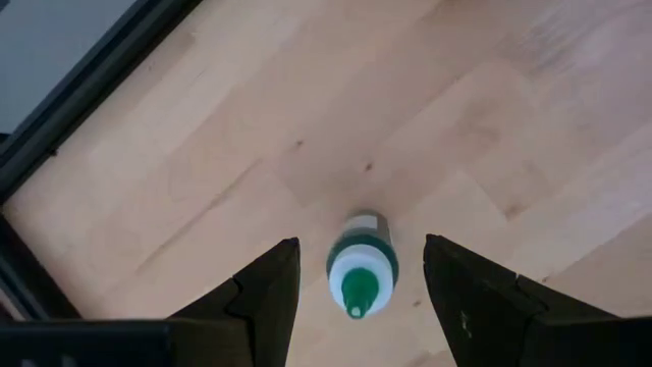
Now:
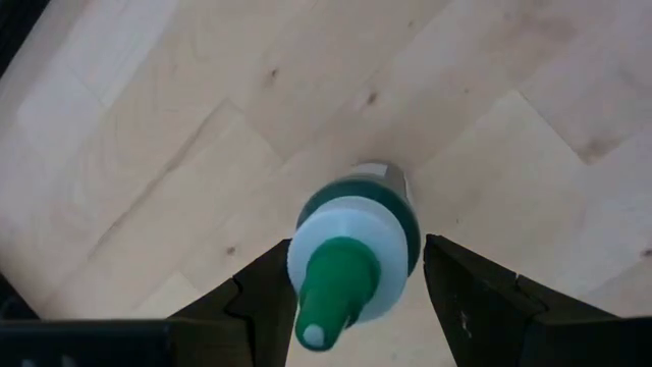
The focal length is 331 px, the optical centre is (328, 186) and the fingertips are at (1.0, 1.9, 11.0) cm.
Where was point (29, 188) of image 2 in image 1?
[87, 213]
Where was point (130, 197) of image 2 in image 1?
[177, 225]
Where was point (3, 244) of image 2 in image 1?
[59, 257]
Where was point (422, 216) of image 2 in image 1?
[399, 252]
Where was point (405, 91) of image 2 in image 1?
[392, 163]
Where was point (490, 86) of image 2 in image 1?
[447, 165]
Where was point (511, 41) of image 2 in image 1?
[461, 139]
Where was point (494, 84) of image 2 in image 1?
[449, 164]
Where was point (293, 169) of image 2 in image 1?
[309, 212]
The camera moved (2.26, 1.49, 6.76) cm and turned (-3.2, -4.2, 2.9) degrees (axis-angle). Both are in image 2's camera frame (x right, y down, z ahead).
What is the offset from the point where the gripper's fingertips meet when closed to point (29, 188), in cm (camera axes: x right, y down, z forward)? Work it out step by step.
Match in image 1: (87, 213)
Lens distortion: small
Without the rotation = (87, 213) rotated by (3.2, 4.2, -2.9) degrees = (124, 205)
Disparity in x = 124 - 29 = 95 px
Pixels from centre = 124 - 328 = -204 px
Depth = (focal length * move right - pixels from centre * move ahead) / disparity = (331 * 2.26 - (-204) * 6.76) / 95 = (748.06 - (-1379.04)) / 95 = 2127.1 / 95 = 22.4 cm
Right of the camera ≈ -20.6 cm
Down from the camera ≈ 0.1 cm
From the fingertips = (right, down, depth) - fingertips = (-20.6, 0.1, 22.4) - (1.0, 1.9, 11.0) = (-21.6, -1.8, 11.4) cm
Would closing now pinch that exact spot? no
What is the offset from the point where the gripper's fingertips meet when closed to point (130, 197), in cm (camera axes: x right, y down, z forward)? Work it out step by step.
Match in image 1: (177, 225)
Lens distortion: small
Without the rotation = (177, 225) rotated by (3.2, 4.2, -2.9) degrees = (208, 212)
Disparity in x = 208 - 130 = 78 px
Pixels from centre = 208 - 328 = -120 px
Depth = (focal length * move right - pixels from centre * move ahead) / disparity = (331 * 2.26 - (-120) * 6.76) / 78 = (748.06 - (-811.2)) / 78 = 1559.26 / 78 = 20.0 cm
Right of the camera ≈ -12.1 cm
Down from the camera ≈ 0.6 cm
From the fingertips = (right, down, depth) - fingertips = (-12.1, 0.6, 20.0) - (1.0, 1.9, 11.0) = (-13.1, -1.3, 9.0) cm
Would closing now pinch that exact spot? no
